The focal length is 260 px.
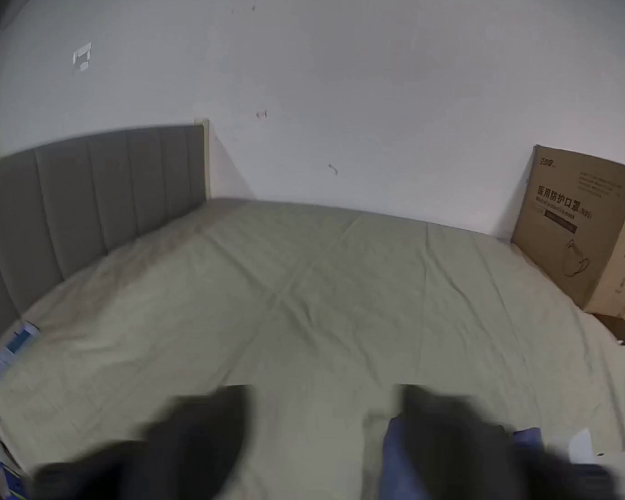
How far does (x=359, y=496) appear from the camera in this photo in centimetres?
17.7

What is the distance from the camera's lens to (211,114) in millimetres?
1053

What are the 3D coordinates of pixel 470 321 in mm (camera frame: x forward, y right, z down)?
(452, 325, 142)

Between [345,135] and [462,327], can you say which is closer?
[462,327]

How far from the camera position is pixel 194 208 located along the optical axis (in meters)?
1.01

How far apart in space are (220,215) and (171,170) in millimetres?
263

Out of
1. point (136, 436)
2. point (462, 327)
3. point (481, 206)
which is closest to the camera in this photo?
point (136, 436)

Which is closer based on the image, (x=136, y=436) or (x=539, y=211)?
(x=136, y=436)

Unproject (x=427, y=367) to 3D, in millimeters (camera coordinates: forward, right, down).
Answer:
(346, 179, 180)

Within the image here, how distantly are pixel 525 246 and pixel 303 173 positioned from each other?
107.3cm

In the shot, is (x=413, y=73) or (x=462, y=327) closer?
(x=462, y=327)

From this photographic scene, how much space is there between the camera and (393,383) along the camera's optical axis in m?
0.32

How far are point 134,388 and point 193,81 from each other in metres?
1.27

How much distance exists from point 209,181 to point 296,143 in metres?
0.46

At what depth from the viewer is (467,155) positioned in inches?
37.63

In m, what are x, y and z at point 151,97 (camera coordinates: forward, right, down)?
(1.036, -0.838, -0.813)

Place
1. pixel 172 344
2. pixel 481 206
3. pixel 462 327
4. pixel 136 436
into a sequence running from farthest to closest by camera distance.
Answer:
pixel 481 206
pixel 462 327
pixel 172 344
pixel 136 436

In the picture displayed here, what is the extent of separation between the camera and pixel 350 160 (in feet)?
3.49

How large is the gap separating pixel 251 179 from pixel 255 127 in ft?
0.79

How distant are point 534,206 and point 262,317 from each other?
1218 millimetres

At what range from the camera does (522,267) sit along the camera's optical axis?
73.9 cm

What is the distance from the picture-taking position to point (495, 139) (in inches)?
35.26

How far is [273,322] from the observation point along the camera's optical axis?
0.42 m
